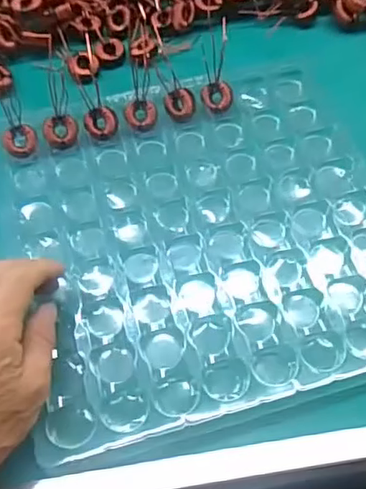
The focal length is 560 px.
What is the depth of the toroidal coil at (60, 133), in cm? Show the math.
Endpoints: (42, 131), (79, 131)
Actual size ≈ 3.1 cm
Size in pixels = 79 - 42 = 37 px
Depth = focal length * actual size / size in pixels = 560 * 3.1 / 37 = 46.9 cm
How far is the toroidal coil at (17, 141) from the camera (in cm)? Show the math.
Endpoints: (1, 140), (36, 140)
Actual size ≈ 2.9 cm
Size in pixels = 36 - 1 = 35 px
Depth = focal length * actual size / size in pixels = 560 * 2.9 / 35 = 46.4 cm
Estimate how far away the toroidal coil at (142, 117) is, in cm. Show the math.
Endpoints: (124, 115), (157, 115)
Actual size ≈ 2.9 cm
Size in pixels = 157 - 124 = 33 px
Depth = focal length * actual size / size in pixels = 560 * 2.9 / 33 = 49.2 cm
